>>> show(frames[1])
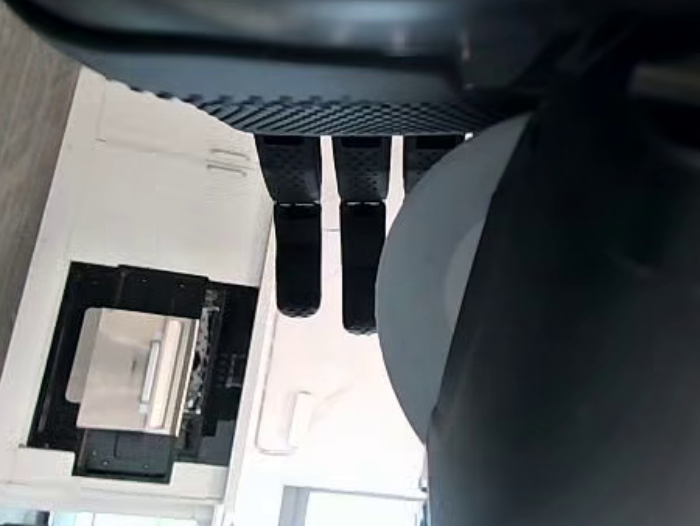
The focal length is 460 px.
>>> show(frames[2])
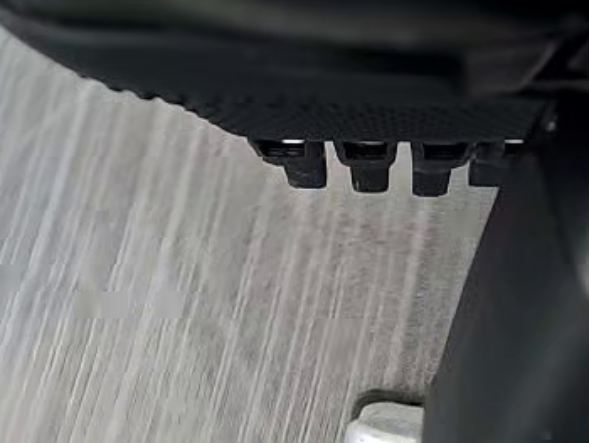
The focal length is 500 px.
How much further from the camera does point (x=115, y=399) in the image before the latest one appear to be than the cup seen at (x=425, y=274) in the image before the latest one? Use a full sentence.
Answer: The depth of point (x=115, y=399) in the image before the latest one exceeds that of the cup seen at (x=425, y=274) in the image before the latest one by 1.123 m.
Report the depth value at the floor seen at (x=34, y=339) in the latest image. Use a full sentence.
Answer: The picture puts the floor seen at (x=34, y=339) in the latest image at a depth of 0.691 m.
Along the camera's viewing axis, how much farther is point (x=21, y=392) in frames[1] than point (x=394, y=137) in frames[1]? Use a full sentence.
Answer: Point (x=21, y=392) in frames[1] sits deeper in the scene than point (x=394, y=137) in frames[1], by 1.362 m.
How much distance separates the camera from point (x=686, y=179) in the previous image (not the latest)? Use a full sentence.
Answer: Point (x=686, y=179) in the previous image (not the latest) is at a depth of 0.043 m.
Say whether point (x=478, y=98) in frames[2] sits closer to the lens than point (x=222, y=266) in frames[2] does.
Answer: yep
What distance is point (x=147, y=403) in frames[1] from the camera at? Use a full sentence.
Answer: The distance between the lens and point (x=147, y=403) in frames[1] is 1.206 m.
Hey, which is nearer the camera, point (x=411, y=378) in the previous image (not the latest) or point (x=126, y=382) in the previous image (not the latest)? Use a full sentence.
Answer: Of point (x=411, y=378) in the previous image (not the latest) and point (x=126, y=382) in the previous image (not the latest), the lower depth value goes to point (x=411, y=378) in the previous image (not the latest).
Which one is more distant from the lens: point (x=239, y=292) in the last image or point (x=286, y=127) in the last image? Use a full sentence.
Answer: Out of point (x=239, y=292) in the last image and point (x=286, y=127) in the last image, the one further from the camera is point (x=239, y=292) in the last image.
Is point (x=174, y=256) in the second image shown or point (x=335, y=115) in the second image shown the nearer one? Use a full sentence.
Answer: Of the two, point (x=174, y=256) in the second image shown and point (x=335, y=115) in the second image shown, the one nearest the camera is point (x=335, y=115) in the second image shown.
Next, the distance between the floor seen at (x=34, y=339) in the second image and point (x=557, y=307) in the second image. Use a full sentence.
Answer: The 3D distance between the floor seen at (x=34, y=339) in the second image and point (x=557, y=307) in the second image comes to 0.741 m.
